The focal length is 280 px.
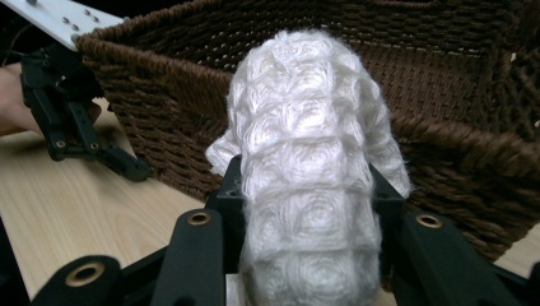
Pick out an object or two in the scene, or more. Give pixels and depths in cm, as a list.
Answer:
- cloth (306, 115): 6.9 cm

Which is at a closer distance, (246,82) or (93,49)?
(246,82)

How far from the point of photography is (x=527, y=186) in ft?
0.29

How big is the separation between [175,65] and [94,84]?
0.16m

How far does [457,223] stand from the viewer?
0.11m

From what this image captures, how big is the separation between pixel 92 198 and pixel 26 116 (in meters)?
0.09

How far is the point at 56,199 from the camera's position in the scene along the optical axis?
0.25 meters

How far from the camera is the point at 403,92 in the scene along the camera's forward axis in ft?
1.11

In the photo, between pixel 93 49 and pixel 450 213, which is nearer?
pixel 450 213

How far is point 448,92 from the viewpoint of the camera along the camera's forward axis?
0.33m

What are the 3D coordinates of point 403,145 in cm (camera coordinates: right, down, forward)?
(4.2, -0.2, 8.6)

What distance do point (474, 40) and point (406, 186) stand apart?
15.99 inches

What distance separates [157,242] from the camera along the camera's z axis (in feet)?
0.68

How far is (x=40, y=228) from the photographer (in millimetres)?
224

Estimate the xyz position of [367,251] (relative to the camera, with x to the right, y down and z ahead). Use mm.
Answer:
(22, 22, 62)

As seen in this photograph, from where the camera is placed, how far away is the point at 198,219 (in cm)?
7.1

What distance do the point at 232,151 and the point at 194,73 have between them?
2.01 inches

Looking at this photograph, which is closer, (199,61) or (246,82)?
(246,82)
